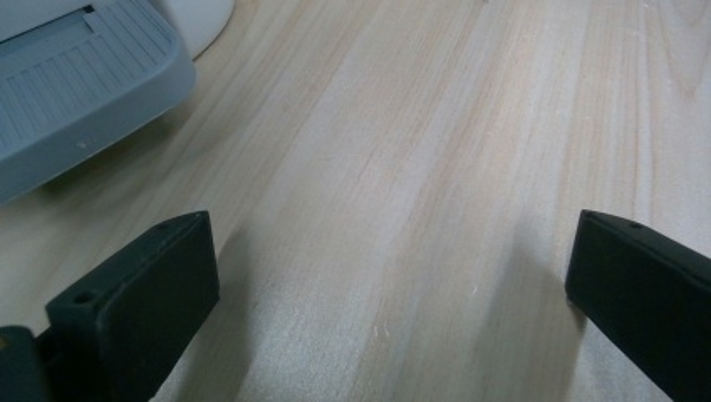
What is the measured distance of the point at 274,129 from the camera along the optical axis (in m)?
0.119

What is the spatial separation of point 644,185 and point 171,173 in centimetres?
14.6

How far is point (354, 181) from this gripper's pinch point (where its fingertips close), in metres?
0.016

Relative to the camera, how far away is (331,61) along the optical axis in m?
0.134

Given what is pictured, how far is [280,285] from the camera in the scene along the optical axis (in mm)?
96

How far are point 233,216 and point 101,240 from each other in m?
0.037

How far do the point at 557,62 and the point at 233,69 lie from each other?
12.0 cm

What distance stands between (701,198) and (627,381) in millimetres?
63

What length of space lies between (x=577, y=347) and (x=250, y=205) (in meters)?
0.094

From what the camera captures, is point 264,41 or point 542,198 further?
point 264,41

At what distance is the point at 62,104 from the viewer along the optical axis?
8.4cm

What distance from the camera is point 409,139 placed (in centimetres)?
11.8

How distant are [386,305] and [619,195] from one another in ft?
0.260

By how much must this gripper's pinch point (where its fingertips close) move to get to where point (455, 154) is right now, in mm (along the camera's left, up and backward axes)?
(-22, 21, -3)

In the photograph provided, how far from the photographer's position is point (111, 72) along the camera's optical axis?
8.8cm

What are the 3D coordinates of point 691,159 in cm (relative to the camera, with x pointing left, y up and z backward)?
(-10.8, 1.3, -11.5)

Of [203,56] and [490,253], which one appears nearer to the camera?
[490,253]

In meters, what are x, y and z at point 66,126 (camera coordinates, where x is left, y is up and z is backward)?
(0.065, 0.017, -0.082)

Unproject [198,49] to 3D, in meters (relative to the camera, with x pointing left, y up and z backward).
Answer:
(0.056, 0.055, -0.131)

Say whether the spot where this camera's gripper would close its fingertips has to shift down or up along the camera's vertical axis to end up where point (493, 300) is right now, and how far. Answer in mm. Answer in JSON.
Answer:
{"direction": "down", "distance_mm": 20}

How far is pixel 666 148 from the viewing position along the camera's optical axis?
4.62 inches

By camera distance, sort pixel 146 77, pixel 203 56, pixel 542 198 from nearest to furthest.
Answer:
1. pixel 146 77
2. pixel 542 198
3. pixel 203 56

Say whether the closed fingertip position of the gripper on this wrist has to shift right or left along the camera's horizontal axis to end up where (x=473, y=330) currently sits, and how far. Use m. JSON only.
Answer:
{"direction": "right", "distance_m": 0.019}

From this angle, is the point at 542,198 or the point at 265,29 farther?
the point at 265,29

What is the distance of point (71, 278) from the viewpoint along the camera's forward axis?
0.314ft

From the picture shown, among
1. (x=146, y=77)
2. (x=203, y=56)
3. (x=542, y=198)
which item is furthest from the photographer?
(x=203, y=56)

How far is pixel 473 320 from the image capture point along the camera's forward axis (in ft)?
0.301
